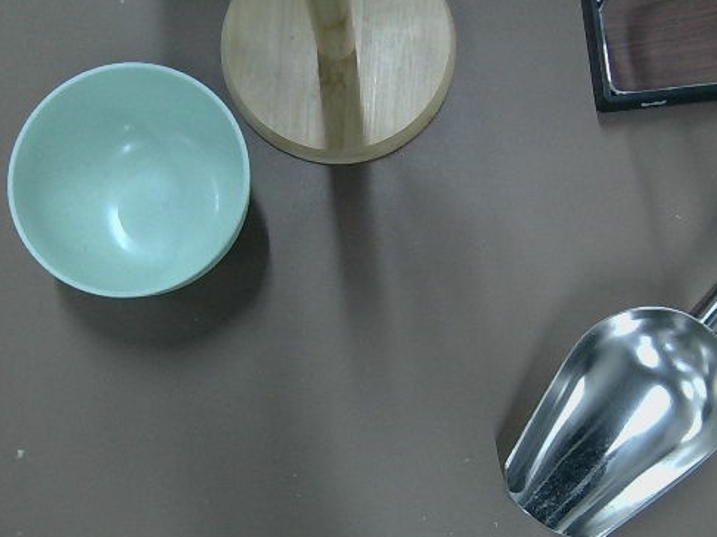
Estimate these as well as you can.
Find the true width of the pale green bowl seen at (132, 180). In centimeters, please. 13.2 centimeters
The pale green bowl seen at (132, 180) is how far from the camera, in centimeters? 42.4 centimeters
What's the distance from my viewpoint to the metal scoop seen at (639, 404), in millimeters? 397 millimeters
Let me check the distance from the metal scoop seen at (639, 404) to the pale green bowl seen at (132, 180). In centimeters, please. 33.6 centimeters
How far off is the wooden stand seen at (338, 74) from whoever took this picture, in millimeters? 429 millimeters
